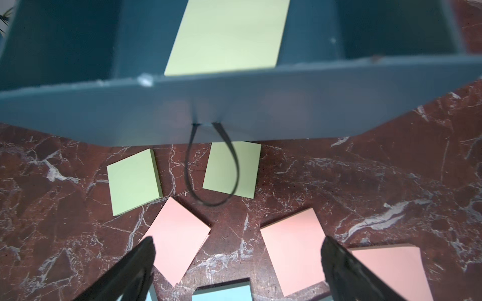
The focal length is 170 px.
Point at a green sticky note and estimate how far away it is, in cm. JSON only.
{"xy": [134, 183], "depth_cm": 27.0}
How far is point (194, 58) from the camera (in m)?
0.118
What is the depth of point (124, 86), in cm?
5.5
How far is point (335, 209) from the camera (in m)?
0.237
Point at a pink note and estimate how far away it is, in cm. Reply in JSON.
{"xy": [293, 237], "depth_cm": 22.6}
